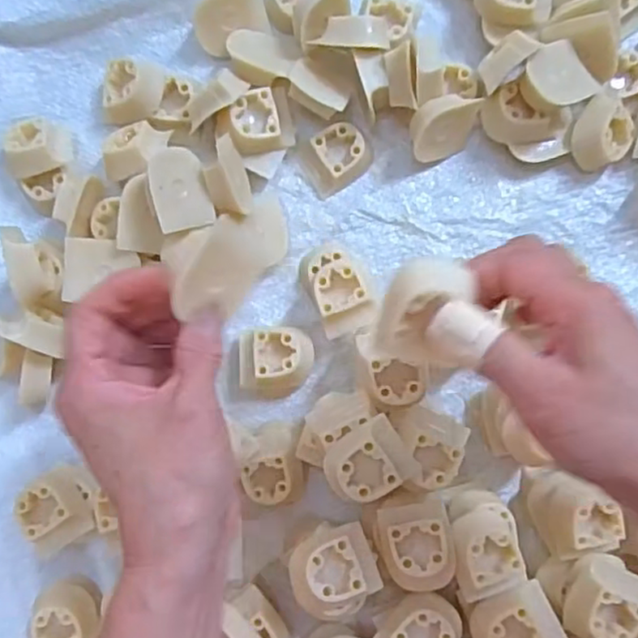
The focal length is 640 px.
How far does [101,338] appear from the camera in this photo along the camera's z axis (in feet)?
0.862

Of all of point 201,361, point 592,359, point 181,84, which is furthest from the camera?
point 181,84

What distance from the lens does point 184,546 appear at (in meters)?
0.236

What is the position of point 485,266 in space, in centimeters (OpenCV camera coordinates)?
(6.8, -2.1, 27.0)

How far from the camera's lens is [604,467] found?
0.233 meters

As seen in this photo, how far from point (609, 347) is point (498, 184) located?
8.70 inches

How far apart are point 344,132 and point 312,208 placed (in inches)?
2.02

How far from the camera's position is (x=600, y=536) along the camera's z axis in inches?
14.70

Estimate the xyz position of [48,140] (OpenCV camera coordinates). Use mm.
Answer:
(-171, -112, 401)

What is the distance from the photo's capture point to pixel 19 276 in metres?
0.352

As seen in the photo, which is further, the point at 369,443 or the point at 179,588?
the point at 369,443

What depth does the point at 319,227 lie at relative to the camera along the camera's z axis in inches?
16.79

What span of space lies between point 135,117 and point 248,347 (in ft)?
0.541

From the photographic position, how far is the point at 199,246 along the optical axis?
0.263m

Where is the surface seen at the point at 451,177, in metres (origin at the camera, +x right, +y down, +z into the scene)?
(0.085, -0.091, 0.432)

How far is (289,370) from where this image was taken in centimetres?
38.8

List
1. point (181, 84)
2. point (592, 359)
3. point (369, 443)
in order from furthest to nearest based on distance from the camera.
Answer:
point (181, 84)
point (369, 443)
point (592, 359)

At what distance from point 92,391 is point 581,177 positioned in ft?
1.128

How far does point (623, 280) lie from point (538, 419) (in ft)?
0.765

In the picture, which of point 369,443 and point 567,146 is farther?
point 567,146

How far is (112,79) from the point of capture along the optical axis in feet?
1.358

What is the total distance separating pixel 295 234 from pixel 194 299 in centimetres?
16.7

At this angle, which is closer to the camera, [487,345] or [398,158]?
[487,345]
